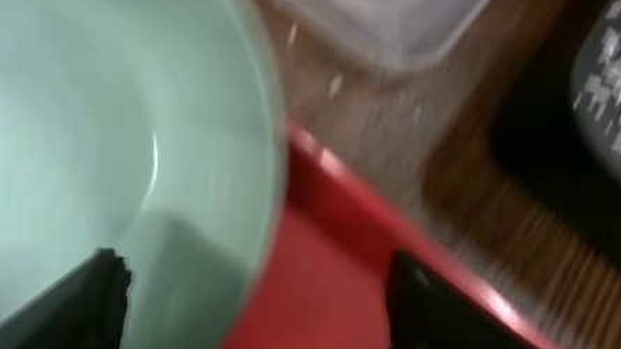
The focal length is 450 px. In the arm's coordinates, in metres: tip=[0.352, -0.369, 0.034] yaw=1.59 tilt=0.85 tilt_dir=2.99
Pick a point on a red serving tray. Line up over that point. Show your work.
Red serving tray: at (314, 318)
Going straight down, the gripper lands at: (229, 278)
Error right in the picture ≈ 0.026 m
Error up in the picture ≈ -0.010 m
Picture right, in the arm's axes = (cos(yaw), sin(yaw)) = (cos(1.59), sin(1.59)) = (-0.019, 1.000)
Picture up, in the arm's axes = (-sin(yaw), cos(yaw)) = (-1.000, -0.019)
Move = error right × picture right + error up × picture up = 0.026 × (-0.019, 1.000) + (-0.010) × (-1.000, -0.019) = (0.010, 0.026) m
Target = tip + move = (0.352, -0.369) + (0.010, 0.026) = (0.362, -0.343) m
Length of the move = √(0.010² + 0.026²) = 0.028 m
Lined up before moving (within 0.02 m)? 0.028 ≥ 0.02, so no
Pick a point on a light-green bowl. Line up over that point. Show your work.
Light-green bowl: at (43, 104)
Going straight down, the gripper lands at: (229, 278)
Error right in the picture ≈ -0.054 m
Error up in the picture ≈ 0.044 m
Picture right, in the arm's axes = (cos(yaw), sin(yaw)) = (cos(1.59), sin(1.59)) = (-0.019, 1.000)
Picture up, in the arm's axes = (-sin(yaw), cos(yaw)) = (-1.000, -0.019)
Move = error right × picture right + error up × picture up = -0.054 × (-0.019, 1.000) + 0.044 × (-1.000, -0.019) = (-0.043, -0.055) m
Target = tip + move = (0.352, -0.369) + (-0.043, -0.055) = (0.309, -0.424) m
Length of the move = √((-0.043)² + (-0.055)²) = 0.070 m
Lined up before moving (within 0.02 m)? 0.070 ≥ 0.02, so no
